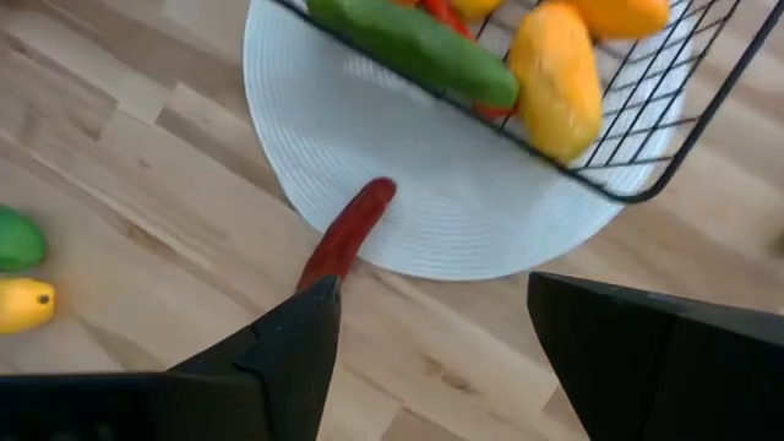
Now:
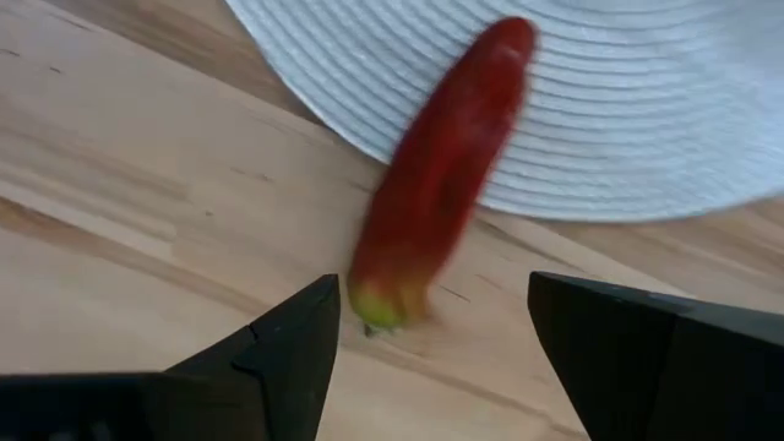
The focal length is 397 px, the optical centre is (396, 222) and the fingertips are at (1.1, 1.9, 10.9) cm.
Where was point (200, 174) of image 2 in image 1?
[235, 227]
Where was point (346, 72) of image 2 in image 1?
[311, 189]
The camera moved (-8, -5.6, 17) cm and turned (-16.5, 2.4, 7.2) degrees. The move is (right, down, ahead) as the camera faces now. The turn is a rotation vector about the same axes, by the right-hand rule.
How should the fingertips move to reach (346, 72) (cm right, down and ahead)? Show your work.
In image 1: (311, 189)
Lens distortion: small
With the camera's turn undone = (311, 189) rotated by (16.5, -2.4, -7.2) degrees = (276, 80)
Shift in x = 276 - 346 = -70 px
Pixels from centre = 276 - 396 = -120 px
Depth = (focal length * move right - pixels from centre * move ahead) / shift = (397 * (-8) - (-120) * 17) / (-70) = (-3176 - (-2040)) / (-70) = -1136 / (-70) = 16.2 cm
Right of the camera = (x - centre x) * depth / focal length = (346 - 396) * 16.2 / 397 = -2.0 cm
Down from the camera = (y - centre y) * depth / focal length = (72 - 222) * 16.2 / 397 = -6.1 cm
From the fingertips = (right, down, depth) - fingertips = (-2.0, -6.1, 16.2) - (1.1, 1.9, 10.9) = (-3.1, -8.0, 5.3) cm
Would the fingertips close on that exact spot? no
